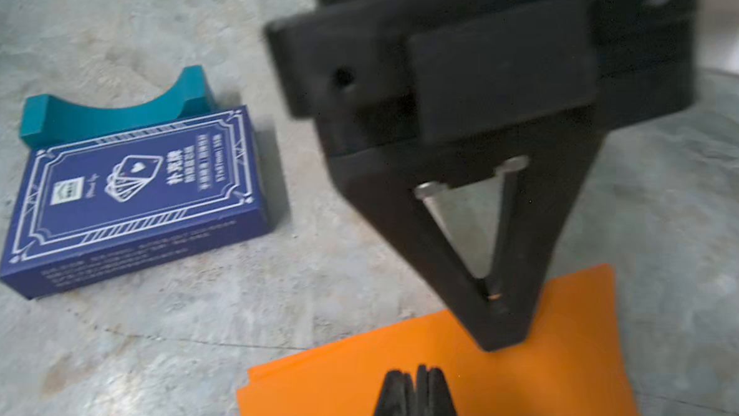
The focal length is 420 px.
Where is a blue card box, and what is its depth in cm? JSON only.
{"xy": [141, 196], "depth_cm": 17.2}
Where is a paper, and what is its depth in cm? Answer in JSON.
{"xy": [543, 409], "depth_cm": 13.5}
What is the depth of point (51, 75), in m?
0.243
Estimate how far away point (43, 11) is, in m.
0.280
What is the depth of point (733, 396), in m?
0.152
